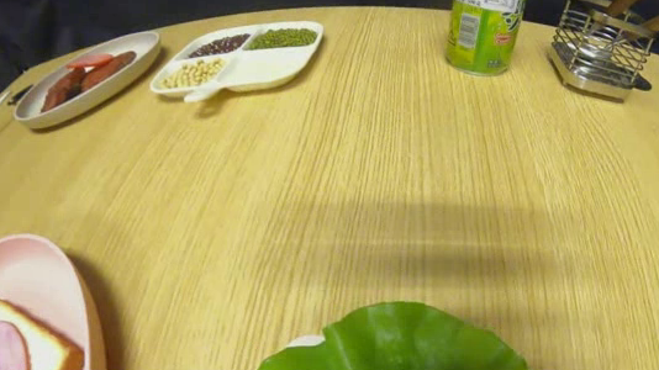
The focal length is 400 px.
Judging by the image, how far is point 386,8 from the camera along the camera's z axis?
1.682 feet

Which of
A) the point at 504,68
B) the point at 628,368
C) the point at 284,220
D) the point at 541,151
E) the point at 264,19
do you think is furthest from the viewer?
the point at 264,19

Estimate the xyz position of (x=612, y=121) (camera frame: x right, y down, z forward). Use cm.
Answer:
(24.7, -8.3, 30.1)

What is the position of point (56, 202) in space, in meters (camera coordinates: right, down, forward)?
(-0.237, 0.000, 0.293)

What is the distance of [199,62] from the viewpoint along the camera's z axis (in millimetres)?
397

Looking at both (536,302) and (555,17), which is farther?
(555,17)

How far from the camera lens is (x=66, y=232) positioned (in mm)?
264

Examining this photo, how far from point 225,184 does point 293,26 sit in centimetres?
27.7

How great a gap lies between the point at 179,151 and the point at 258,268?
15.0 cm

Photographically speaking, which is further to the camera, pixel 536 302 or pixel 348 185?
pixel 348 185

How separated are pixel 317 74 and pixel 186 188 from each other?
177 millimetres

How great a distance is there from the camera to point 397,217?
0.763 feet

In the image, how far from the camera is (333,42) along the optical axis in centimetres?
42.9

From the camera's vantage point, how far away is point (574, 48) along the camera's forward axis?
1.067ft

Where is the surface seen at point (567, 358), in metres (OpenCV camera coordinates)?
(0.114, 0.092, 0.153)

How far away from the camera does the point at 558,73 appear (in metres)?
0.368

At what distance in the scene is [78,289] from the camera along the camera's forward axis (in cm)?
17.9

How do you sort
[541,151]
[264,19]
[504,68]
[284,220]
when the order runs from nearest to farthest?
[284,220] < [541,151] < [504,68] < [264,19]

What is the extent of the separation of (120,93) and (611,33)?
19.69 inches

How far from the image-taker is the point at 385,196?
24.6cm

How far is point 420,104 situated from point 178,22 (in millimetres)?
612

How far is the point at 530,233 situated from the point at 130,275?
24.3cm

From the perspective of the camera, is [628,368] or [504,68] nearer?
[628,368]
